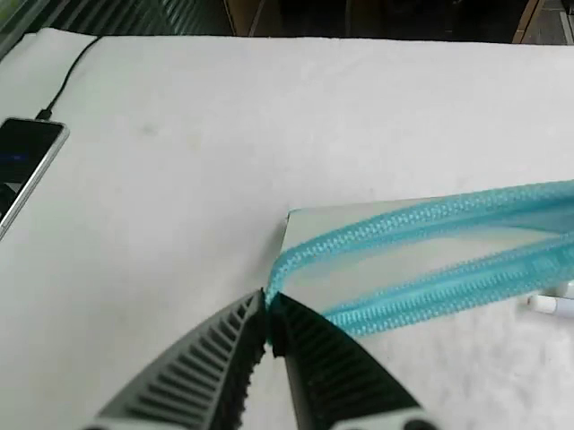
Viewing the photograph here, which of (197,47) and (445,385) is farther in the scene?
(197,47)

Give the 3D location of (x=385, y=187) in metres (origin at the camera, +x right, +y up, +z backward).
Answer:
(0.077, 0.024, -0.319)

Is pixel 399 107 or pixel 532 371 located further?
pixel 399 107

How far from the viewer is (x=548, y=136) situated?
0.314 metres

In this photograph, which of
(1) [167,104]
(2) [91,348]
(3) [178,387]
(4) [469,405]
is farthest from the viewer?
(1) [167,104]

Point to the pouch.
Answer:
(377, 247)

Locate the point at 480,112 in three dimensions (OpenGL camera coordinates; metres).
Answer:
(0.159, 0.087, -0.335)

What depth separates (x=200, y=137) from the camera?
1.243 feet

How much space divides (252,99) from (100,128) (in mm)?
158

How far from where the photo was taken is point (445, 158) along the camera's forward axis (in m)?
0.321

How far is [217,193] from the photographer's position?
345mm

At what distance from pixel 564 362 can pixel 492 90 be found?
0.218 meters

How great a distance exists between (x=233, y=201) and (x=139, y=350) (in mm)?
134

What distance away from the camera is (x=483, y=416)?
0.790 feet

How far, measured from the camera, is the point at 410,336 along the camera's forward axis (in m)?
0.268

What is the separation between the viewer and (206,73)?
1.369 feet

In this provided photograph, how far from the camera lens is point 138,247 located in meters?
0.336

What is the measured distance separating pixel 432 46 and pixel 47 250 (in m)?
0.392
